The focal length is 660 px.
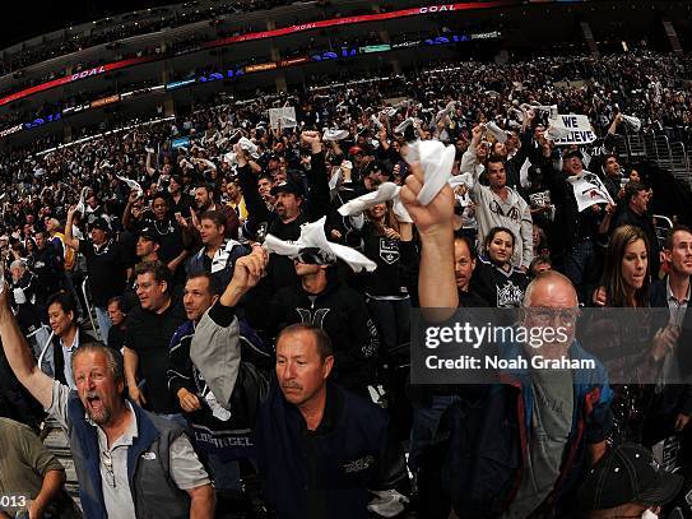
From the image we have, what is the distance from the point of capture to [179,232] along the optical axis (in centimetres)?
622

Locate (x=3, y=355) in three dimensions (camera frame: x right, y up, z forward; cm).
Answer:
(-312, -87, 598)

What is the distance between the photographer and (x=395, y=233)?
4.53 meters

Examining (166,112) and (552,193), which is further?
(166,112)

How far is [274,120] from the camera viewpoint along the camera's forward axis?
11.6 metres

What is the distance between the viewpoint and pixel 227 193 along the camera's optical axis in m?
8.05

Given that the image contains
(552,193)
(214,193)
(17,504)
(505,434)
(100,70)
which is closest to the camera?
(505,434)

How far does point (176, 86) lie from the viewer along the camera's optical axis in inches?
1613

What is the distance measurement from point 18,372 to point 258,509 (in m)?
1.28

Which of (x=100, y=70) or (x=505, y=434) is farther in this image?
(x=100, y=70)

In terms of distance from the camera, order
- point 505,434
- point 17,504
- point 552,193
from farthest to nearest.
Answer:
point 552,193
point 17,504
point 505,434

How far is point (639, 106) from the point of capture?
2201cm

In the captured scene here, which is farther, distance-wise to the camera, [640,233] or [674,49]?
[674,49]

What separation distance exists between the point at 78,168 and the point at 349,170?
2344 centimetres

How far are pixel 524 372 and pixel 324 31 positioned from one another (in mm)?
44514

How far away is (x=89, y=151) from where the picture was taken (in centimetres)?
3423

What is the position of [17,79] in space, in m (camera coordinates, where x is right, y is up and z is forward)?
(-21.48, 11.74, 42.91)

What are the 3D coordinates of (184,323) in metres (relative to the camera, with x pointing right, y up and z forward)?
(-0.94, -0.37, 3.84)

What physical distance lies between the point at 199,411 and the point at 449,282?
1.77 metres

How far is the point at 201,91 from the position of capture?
42.6 m

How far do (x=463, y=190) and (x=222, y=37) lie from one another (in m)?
39.4

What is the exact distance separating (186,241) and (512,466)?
185 inches

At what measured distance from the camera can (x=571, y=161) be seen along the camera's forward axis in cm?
660
